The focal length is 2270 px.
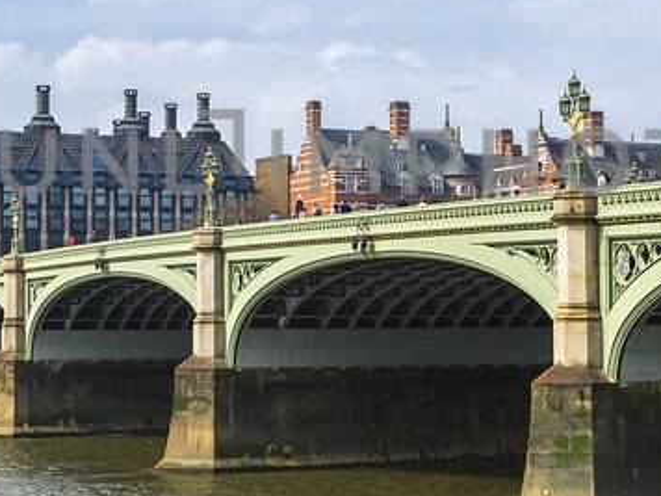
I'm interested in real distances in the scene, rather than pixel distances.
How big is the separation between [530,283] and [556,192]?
201cm

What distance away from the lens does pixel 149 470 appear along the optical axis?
66403mm

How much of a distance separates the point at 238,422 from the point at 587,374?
65.8 ft

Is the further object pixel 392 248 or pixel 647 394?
pixel 392 248

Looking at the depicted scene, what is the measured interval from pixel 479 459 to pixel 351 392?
14.9 feet

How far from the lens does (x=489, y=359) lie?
68.9 metres

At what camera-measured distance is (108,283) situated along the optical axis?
7899cm

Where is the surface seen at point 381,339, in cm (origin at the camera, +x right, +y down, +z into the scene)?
(153, 268, 6710)

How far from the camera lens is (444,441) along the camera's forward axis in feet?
221

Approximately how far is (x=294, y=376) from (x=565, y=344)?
19643 mm

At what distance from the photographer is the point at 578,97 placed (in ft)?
151

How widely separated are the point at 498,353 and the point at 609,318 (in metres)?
23.9

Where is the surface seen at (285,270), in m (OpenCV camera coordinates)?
(-1.17, 0.58, 59.26)

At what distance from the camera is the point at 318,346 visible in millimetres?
65680

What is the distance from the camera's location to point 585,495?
4499cm

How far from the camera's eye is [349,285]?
202 feet

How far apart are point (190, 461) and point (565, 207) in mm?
21299

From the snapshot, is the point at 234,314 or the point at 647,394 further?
the point at 234,314

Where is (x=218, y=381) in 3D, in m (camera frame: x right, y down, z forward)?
(-3.10, 3.70, 63.29)

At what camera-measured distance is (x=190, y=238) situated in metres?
66.3
